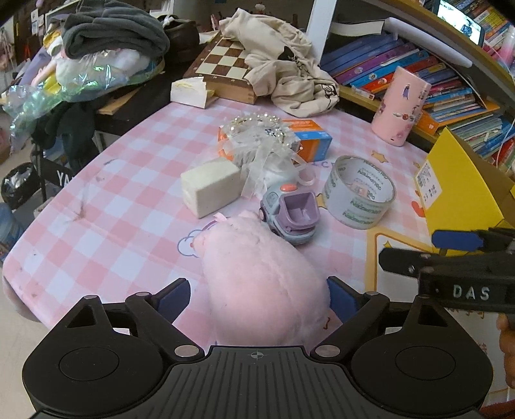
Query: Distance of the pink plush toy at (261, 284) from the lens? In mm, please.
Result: 127
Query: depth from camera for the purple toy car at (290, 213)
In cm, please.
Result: 22.4
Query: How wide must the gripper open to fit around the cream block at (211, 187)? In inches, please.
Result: 2.5
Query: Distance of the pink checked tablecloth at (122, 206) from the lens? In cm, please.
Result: 23.1
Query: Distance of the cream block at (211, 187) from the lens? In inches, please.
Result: 8.6
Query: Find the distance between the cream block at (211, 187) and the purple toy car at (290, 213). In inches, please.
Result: 3.0
